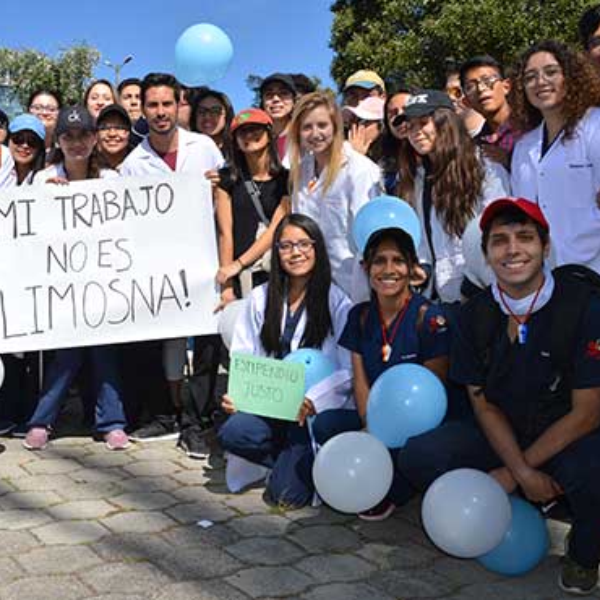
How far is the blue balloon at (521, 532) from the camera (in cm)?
365.8
